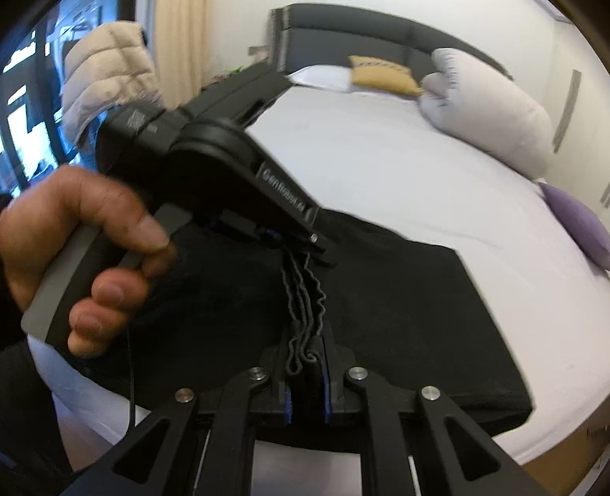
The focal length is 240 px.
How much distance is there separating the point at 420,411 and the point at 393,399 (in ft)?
0.035

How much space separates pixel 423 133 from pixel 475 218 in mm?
483

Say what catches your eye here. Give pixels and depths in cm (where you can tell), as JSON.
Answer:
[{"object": "dark headboard", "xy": [382, 37]}, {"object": "pants", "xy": [414, 318]}, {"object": "mustard pillow", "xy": [382, 76], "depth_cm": 108.0}, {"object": "rolled white duvet", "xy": [488, 111]}, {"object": "beige jacket", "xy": [109, 72]}]

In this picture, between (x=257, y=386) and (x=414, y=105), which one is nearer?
(x=257, y=386)

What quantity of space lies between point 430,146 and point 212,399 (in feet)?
2.480

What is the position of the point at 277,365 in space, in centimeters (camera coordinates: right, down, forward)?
(-1.1, 4.7, 8.7)

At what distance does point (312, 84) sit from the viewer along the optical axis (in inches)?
45.30

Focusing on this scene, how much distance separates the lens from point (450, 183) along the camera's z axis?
17.59 inches

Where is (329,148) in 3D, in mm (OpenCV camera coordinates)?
(53, -213, 483)

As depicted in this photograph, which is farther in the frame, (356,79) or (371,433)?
(356,79)

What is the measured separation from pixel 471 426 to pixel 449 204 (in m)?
0.424

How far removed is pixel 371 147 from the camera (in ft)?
1.688

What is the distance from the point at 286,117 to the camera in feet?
2.062

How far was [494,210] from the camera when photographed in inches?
15.79

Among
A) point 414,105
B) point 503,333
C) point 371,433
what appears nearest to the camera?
point 371,433

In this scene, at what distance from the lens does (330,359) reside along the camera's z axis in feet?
0.296

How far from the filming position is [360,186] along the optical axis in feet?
1.256

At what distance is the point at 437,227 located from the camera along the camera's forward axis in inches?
12.90
